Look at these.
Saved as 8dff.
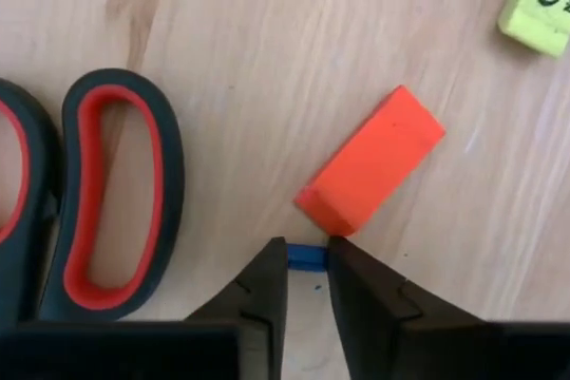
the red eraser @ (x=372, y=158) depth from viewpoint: 9.7 centimeters
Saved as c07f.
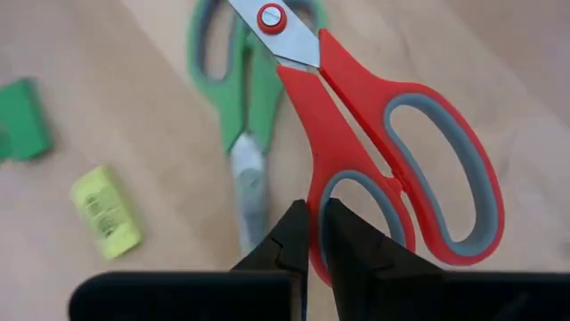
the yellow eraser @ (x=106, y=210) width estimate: 2.6 centimeters
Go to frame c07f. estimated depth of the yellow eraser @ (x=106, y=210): 15.6 centimeters
